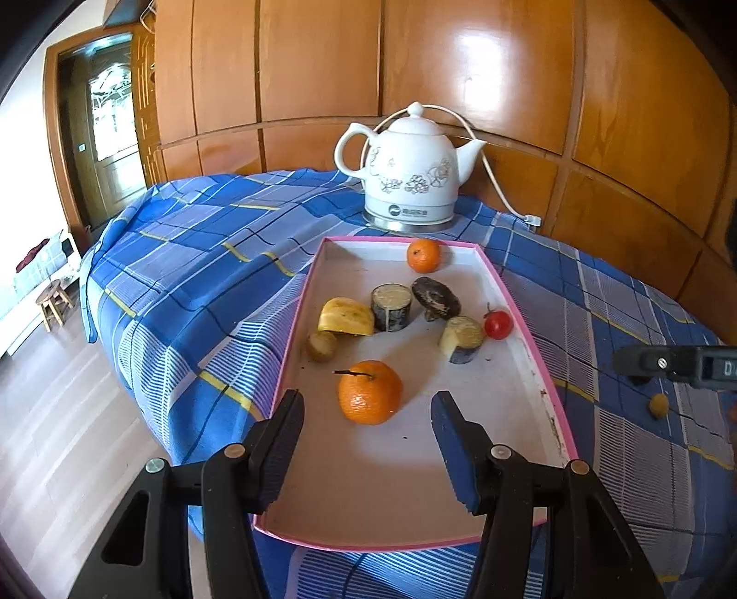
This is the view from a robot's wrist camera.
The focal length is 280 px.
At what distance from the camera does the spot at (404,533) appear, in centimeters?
about 12.4 cm
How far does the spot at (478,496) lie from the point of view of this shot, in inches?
about 2.4 in
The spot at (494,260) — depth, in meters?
about 0.343 m
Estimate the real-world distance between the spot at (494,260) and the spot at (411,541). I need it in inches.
about 13.2 in
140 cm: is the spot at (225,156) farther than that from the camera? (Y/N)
N
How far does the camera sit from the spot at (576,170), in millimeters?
about 360 mm
